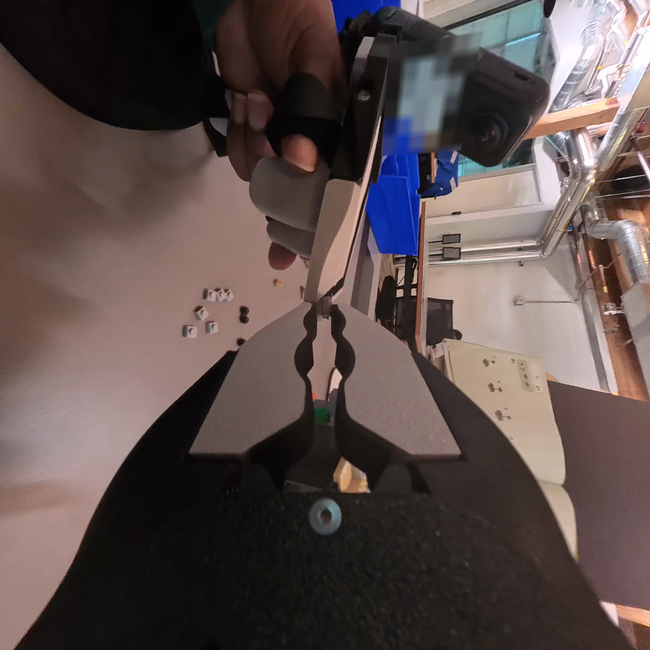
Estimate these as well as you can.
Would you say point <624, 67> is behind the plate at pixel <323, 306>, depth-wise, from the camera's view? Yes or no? Yes
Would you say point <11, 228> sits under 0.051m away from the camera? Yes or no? No
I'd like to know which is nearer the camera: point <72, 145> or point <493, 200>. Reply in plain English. Point <72, 145> is in front.
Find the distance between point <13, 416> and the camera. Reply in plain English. 0.115m from the camera.
